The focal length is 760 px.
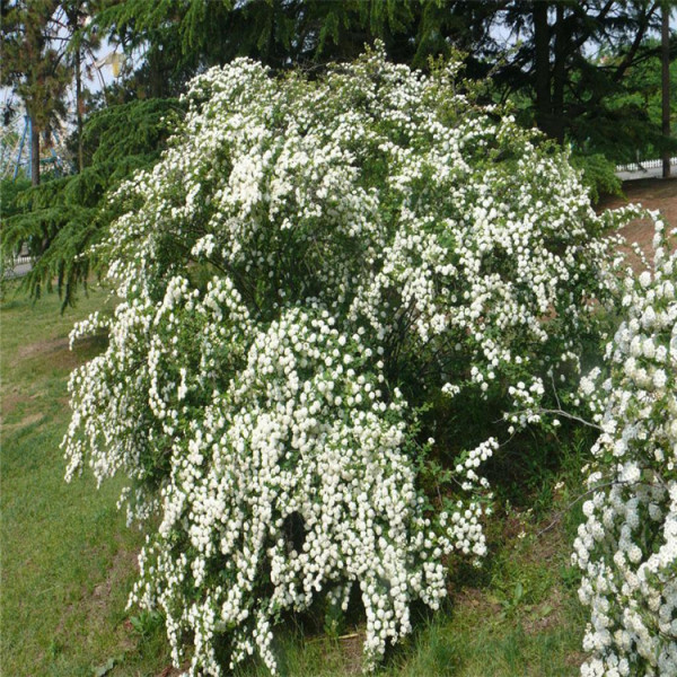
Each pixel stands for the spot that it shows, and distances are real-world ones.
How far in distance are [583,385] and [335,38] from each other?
6.73m

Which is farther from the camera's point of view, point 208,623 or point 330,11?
point 330,11

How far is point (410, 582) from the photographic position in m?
3.79

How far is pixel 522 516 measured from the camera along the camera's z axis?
13.3 ft

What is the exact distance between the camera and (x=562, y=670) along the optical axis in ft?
11.3

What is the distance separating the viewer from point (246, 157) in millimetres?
4230

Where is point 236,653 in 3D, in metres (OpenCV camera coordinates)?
(-0.54, 1.68, 4.07)

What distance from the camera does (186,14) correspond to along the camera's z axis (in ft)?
32.0

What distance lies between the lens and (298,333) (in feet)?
13.1

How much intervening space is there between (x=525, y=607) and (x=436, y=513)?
68 centimetres

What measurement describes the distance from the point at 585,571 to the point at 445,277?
5.62 ft

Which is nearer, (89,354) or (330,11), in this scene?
(330,11)

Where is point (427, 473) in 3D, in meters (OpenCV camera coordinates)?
(0.51, 0.78, 4.41)

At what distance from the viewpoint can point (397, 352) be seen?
4887mm

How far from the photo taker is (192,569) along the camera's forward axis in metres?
4.30

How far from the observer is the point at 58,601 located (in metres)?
5.57

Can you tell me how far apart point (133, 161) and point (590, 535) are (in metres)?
8.98

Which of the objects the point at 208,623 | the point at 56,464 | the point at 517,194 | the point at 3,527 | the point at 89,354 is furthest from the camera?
the point at 89,354

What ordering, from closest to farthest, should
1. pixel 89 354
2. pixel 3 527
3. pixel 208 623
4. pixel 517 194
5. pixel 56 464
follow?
pixel 208 623 → pixel 517 194 → pixel 3 527 → pixel 56 464 → pixel 89 354

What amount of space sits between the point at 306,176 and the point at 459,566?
7.75 feet

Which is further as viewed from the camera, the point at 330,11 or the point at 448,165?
the point at 330,11

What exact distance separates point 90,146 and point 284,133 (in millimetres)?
18010

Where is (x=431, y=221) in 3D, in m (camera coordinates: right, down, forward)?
(0.55, -0.69, 4.50)
